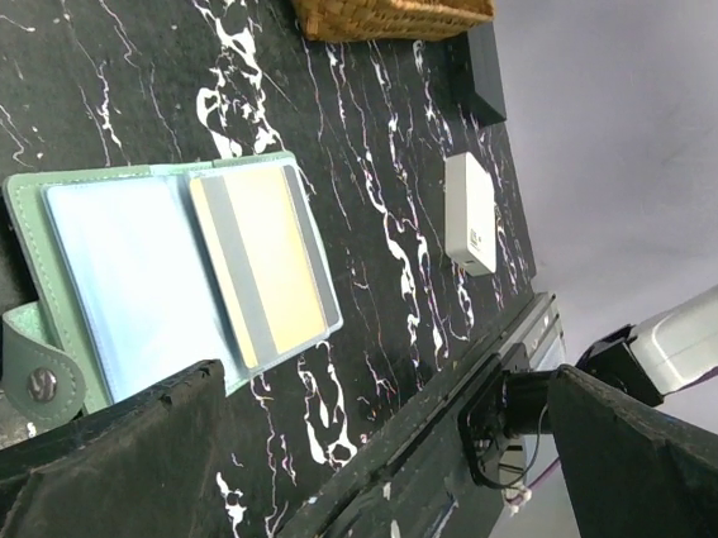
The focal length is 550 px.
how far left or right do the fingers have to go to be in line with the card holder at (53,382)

About 3.6 in to the left.

